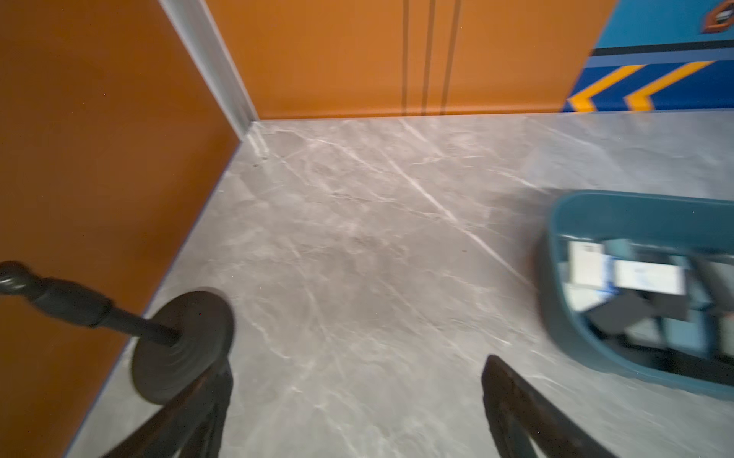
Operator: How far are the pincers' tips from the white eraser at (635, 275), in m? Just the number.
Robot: 0.305
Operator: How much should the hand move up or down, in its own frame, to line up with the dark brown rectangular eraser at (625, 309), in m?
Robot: 0.088 down
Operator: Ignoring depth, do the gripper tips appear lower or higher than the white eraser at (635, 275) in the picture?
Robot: Lower
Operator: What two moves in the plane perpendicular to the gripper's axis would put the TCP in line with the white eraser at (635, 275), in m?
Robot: 0.266 right; 0.064 down
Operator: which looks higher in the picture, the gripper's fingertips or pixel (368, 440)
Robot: The gripper's fingertips
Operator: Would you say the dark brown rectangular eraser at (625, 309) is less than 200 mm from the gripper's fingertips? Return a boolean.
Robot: False
